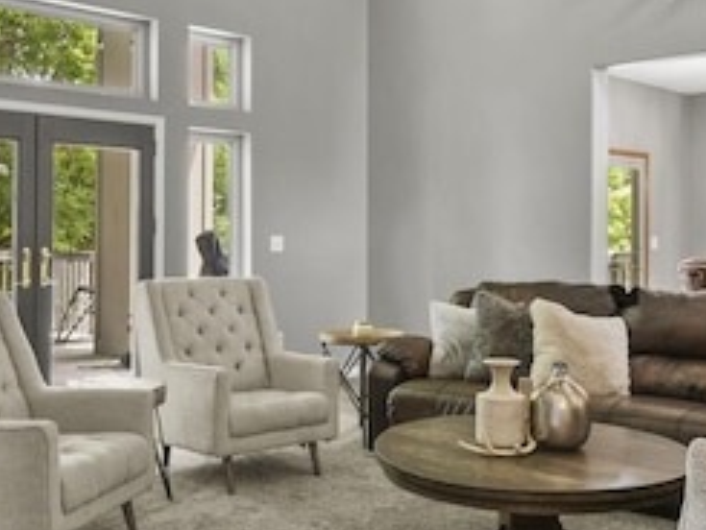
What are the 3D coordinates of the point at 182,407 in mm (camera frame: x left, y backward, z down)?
(785, -4323, 654)

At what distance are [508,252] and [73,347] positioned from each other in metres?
3.06

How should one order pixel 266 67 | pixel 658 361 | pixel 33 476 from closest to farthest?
pixel 33 476
pixel 658 361
pixel 266 67

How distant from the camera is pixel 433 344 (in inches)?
195

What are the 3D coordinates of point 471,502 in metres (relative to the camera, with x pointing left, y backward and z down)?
(-0.34, -2.75, 0.69)

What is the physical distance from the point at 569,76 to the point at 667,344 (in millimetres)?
2491

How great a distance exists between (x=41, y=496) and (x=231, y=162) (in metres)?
4.16

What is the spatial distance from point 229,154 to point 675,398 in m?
3.81

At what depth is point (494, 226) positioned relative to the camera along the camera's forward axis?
6.83 meters

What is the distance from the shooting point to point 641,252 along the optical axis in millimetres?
9012

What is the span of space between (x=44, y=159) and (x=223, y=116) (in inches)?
55.0

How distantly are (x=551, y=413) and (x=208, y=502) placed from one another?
5.51ft

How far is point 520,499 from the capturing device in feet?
8.93

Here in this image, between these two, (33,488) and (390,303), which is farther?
(390,303)

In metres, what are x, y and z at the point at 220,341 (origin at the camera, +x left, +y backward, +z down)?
(0.69, -4.83, 0.39)

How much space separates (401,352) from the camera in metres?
4.92

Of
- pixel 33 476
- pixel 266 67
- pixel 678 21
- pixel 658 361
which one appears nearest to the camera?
pixel 33 476

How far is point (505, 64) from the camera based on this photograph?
6.71 meters

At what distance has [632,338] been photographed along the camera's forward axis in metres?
4.59

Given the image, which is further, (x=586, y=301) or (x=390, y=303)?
(x=390, y=303)

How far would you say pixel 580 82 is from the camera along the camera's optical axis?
6.29 metres

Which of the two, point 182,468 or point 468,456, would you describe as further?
point 182,468

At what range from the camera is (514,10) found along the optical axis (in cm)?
662
